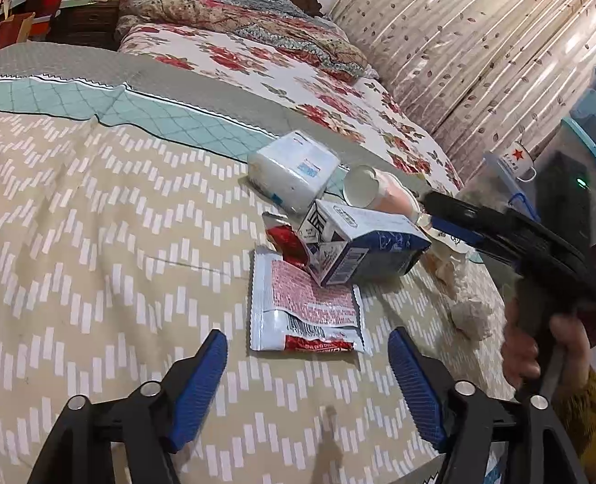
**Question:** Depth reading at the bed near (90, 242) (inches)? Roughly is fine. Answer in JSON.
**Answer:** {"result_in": 5}

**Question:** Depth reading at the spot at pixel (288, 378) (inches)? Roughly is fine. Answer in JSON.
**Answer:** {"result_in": 6}

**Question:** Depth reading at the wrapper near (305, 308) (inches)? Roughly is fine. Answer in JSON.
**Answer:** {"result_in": 7}

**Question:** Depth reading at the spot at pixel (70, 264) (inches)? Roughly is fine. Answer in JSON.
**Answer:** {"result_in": 4}

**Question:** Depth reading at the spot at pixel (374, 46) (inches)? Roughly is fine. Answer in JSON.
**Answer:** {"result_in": 60}

